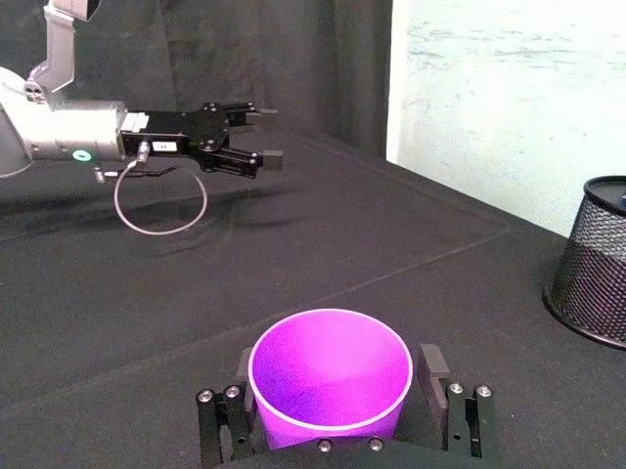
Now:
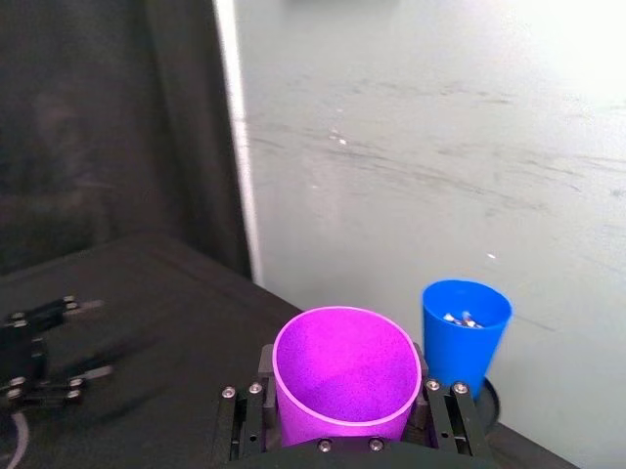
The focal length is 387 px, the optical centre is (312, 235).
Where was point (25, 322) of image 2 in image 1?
[218, 110]
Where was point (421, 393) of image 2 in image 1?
on the gripper
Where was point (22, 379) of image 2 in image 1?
[213, 142]
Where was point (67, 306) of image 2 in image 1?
[251, 108]
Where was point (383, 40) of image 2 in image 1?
out of view
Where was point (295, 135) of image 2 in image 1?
[461, 40]
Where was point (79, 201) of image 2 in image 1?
[248, 87]
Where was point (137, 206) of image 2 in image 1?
[293, 103]
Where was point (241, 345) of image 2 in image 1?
[386, 200]
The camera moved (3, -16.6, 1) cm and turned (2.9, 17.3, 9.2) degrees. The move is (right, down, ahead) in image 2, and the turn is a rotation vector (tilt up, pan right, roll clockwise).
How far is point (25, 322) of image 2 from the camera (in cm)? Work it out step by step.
Same point in image 1: (218, 110)
Lens distortion: small
With the camera's turn undone = (218, 110) rotated by (-2.9, -17.3, -9.2) degrees = (62, 144)
Shift in y = 144 - 322 = -178 px
Pixels from centre = 144 - 235 = -91 px
Depth = (focal length × move down - pixels from centre × move ahead) / shift = (387 × (-16.6) - (-91) × 1) / (-178) = (-6424.2 - (-91)) / (-178) = -6333.2 / (-178) = 35.6 cm
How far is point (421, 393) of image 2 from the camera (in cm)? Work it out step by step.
Same point in image 1: it moves with the camera, so can't triangulate
Depth by eye ≈ 14.4 cm
